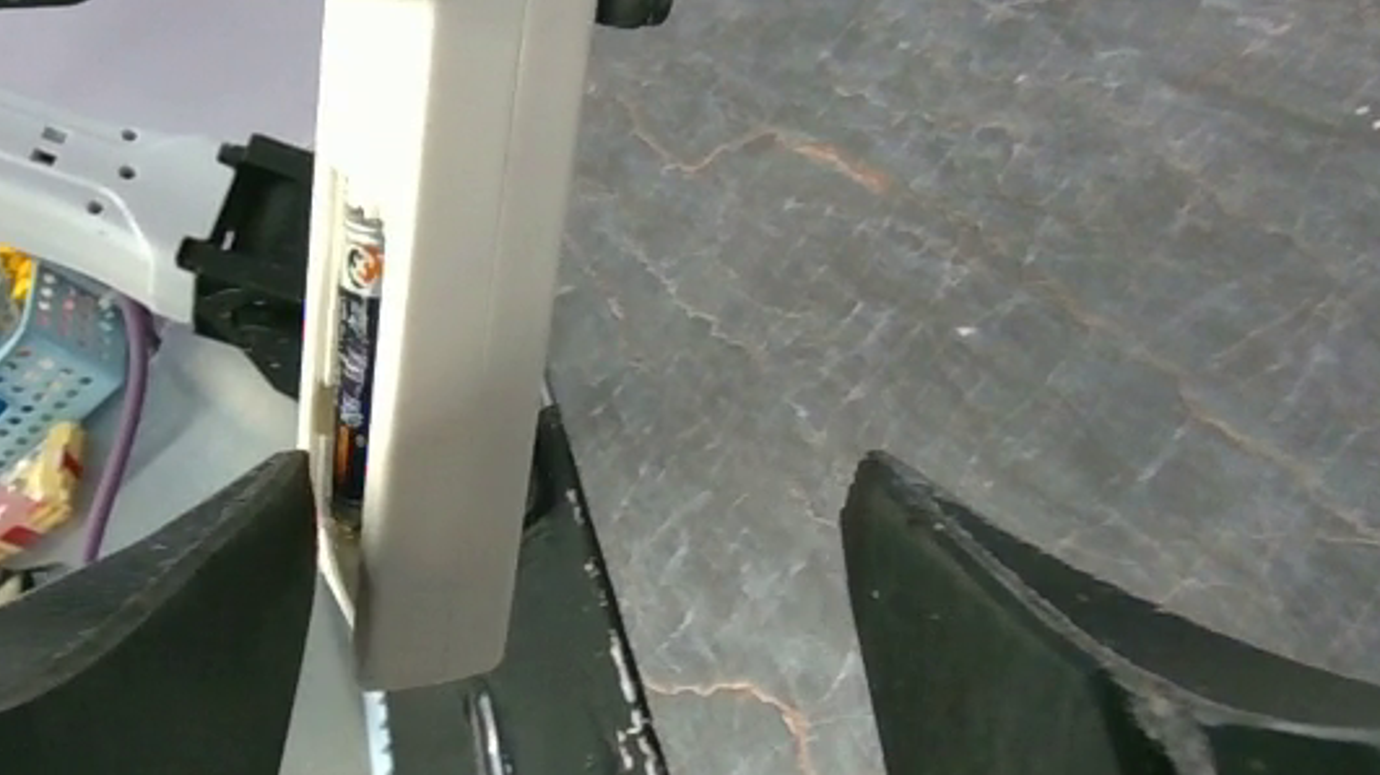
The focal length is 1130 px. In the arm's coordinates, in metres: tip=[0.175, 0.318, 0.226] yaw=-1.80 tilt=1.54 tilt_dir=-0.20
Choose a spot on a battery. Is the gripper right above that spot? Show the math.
Battery: pixel (365, 230)
Where the gripper would land: (580, 470)
Error right in the picture ≈ 0.001 m
Error up in the picture ≈ 0.012 m
Picture right, in the arm's axes = (cos(yaw), sin(yaw)) = (cos(-1.80), sin(-1.80)) = (-0.227, -0.974)
Picture up, in the arm's axes = (-sin(yaw), cos(yaw)) = (0.974, -0.227)
Move = error right × picture right + error up × picture up = 0.001 × (-0.227, -0.974) + 0.012 × (0.974, -0.227) = (0.011, -0.004) m
Target = tip + move = (0.175, 0.318) + (0.011, -0.004) = (0.186, 0.314) m
Distance to move = √(0.011² + (-0.004)²) = 0.012 m
Lined up (within 0.02 m)? 0.012 < 0.02, so yes
